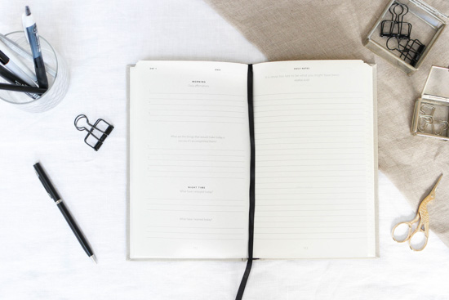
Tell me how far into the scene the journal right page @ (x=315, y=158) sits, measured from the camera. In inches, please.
I'd say 22.7in.
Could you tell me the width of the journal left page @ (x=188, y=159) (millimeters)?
Approximately 132mm.
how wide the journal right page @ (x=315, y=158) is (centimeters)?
It's about 13.1cm across.
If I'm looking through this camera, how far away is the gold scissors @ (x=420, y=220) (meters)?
Its depth is about 0.581m.
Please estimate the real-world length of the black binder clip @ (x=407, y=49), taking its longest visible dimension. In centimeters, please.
4.1cm end to end.
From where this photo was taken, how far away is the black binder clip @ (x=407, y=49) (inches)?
Close to 22.8in.
